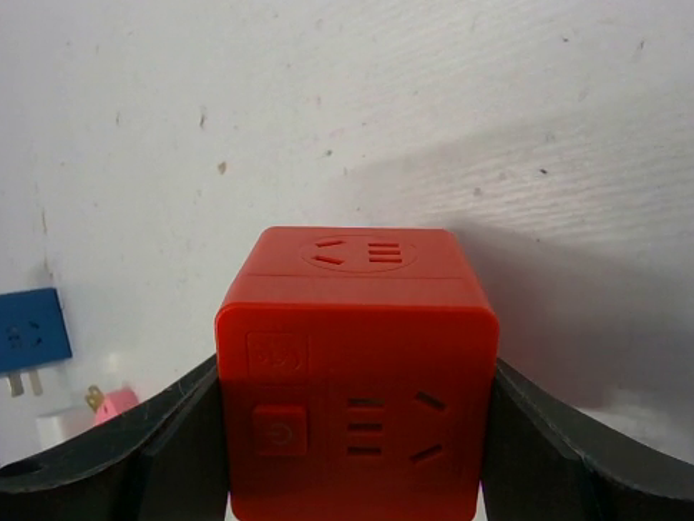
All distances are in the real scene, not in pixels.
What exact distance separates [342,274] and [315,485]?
4.8 centimetres

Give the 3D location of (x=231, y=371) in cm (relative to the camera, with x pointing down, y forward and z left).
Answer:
(2.3, 11.8, 2.4)

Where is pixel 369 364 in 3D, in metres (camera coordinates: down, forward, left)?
(0.022, 0.116, -0.005)

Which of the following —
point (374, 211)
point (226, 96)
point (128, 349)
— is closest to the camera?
point (374, 211)

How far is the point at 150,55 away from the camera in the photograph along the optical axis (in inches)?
11.77

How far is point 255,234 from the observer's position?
0.252 meters

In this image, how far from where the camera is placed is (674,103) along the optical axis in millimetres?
132

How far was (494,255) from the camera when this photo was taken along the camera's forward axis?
0.557 ft

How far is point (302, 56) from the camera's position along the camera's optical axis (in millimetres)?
219

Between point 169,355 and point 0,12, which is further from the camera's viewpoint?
point 0,12

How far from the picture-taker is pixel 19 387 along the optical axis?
0.432 meters

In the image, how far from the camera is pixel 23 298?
0.426 m

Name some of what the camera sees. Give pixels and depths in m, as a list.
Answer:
- red socket cube (351, 375): 0.117 m
- blue adapter (16, 339): 0.417 m

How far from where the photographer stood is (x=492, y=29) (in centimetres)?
16.3

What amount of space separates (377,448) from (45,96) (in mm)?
397

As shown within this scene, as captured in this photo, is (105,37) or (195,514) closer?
(195,514)

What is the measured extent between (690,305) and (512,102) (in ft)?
0.236

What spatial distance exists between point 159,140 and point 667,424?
0.873 ft
